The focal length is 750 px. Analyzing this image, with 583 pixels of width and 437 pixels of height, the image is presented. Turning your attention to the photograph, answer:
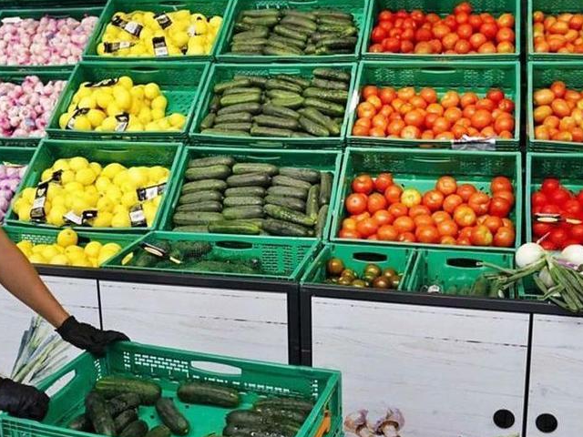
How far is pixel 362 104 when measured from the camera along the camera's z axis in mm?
4658

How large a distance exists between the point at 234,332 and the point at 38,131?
2448 mm

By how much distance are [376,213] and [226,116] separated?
4.07 feet

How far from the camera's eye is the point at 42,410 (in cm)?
216

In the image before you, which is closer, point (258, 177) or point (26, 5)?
point (258, 177)

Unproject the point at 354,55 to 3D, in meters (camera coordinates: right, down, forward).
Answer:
(0.41, -1.05, 4.83)

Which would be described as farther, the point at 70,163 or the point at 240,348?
the point at 70,163

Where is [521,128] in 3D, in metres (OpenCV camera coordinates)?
(1.41, -0.55, 4.62)

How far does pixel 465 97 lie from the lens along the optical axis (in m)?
4.62

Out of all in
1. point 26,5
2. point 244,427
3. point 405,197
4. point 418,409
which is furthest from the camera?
point 26,5

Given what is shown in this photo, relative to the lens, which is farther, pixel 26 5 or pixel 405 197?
pixel 26 5

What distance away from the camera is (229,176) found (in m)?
4.53

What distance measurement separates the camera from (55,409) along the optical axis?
2.29 metres

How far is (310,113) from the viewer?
15.1ft

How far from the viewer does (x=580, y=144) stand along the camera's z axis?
4072 millimetres

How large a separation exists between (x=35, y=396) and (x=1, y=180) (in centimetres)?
312

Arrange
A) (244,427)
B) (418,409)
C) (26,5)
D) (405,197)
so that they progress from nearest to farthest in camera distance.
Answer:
(244,427), (418,409), (405,197), (26,5)

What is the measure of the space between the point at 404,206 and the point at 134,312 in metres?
1.57

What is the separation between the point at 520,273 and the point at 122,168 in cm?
264

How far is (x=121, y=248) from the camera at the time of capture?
4.19m

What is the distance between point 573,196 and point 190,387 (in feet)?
8.73

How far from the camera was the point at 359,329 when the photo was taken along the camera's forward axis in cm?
338

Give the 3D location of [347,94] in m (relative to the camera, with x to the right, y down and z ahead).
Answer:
(0.35, -0.78, 4.69)
